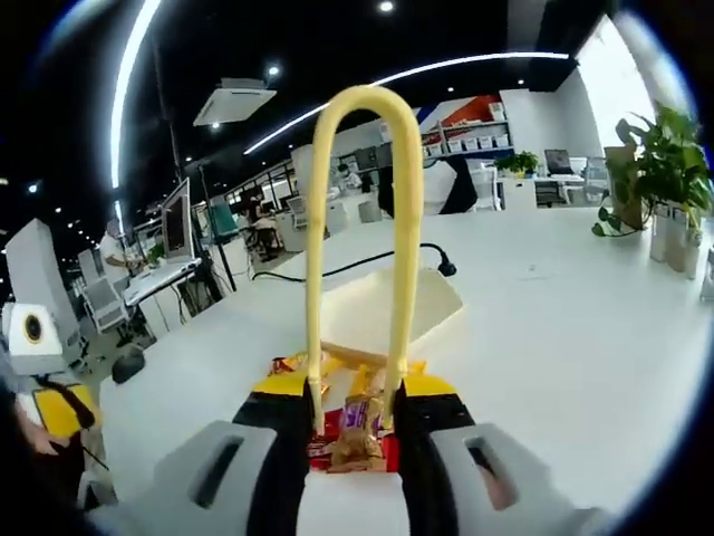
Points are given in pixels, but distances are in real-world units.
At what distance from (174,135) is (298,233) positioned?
3519 millimetres

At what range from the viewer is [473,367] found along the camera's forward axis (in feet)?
0.64

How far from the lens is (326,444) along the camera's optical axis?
0.14m

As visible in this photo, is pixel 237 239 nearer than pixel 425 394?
No

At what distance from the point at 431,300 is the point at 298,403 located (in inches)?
10.92

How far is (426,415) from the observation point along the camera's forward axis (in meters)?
0.06

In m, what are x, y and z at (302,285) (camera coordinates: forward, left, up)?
(0.530, 0.118, -0.044)

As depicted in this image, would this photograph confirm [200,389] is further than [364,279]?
No

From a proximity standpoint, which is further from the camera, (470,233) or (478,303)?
(470,233)

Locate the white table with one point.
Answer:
[580,357]

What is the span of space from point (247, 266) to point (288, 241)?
2.37m

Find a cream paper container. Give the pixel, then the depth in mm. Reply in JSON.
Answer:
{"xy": [385, 307], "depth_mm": 345}

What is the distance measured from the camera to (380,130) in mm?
4582

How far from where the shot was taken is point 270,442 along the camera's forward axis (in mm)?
48

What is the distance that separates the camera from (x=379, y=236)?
81.3 cm

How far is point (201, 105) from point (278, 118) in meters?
1.95

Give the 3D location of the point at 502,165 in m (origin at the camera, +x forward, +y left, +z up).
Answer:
(2.384, -1.914, 1.295)

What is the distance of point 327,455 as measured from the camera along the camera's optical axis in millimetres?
135

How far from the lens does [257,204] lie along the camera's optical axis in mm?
4498

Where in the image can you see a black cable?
(366, 260)
